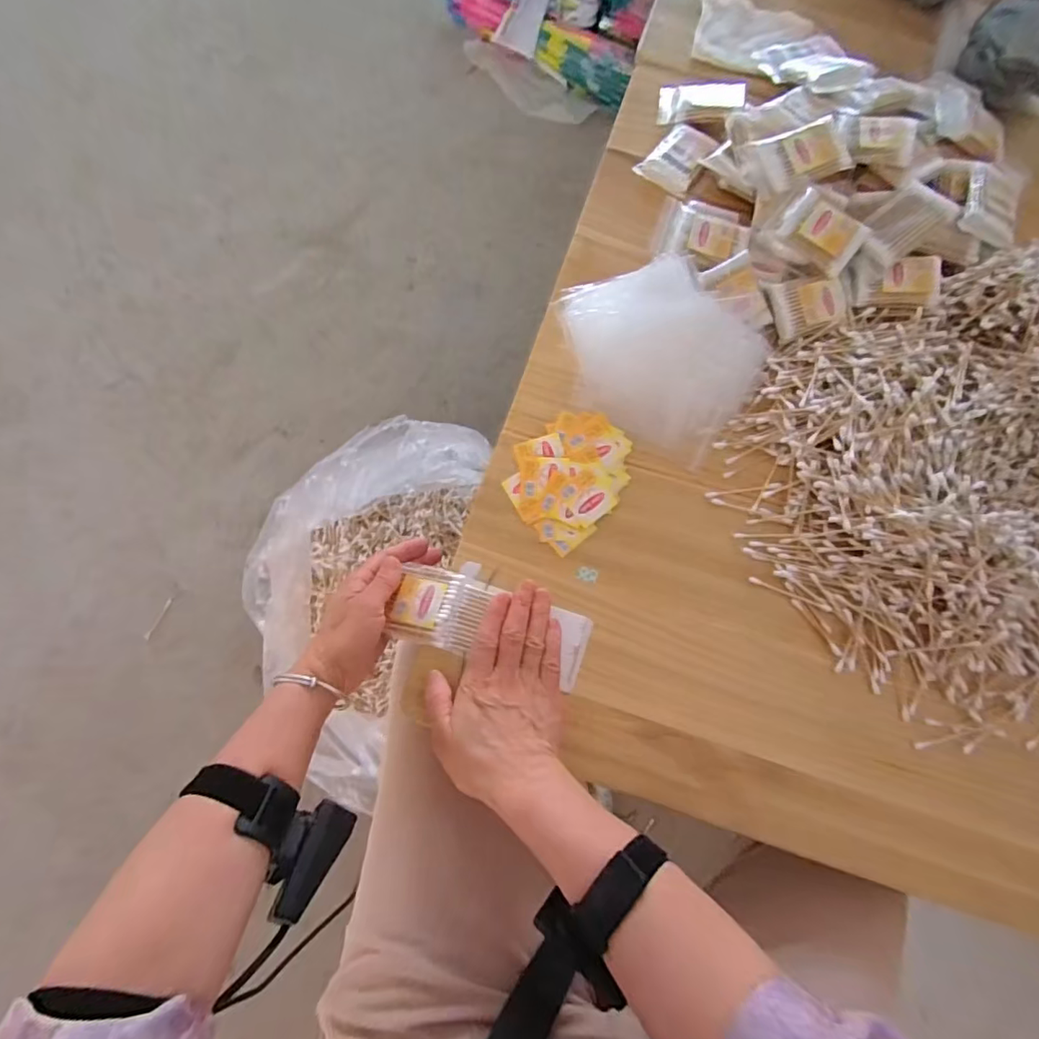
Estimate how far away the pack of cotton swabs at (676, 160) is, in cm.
58.3
